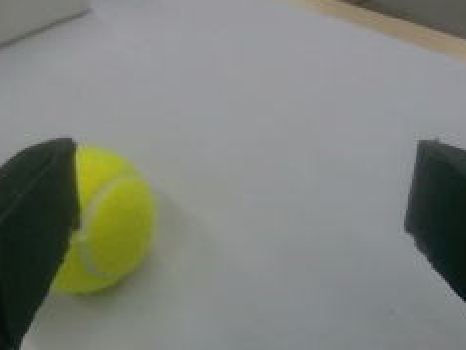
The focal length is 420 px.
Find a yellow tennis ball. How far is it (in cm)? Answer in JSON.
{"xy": [111, 240], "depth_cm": 17.7}
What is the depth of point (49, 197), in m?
0.08
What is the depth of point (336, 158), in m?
0.28
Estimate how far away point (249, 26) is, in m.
0.44
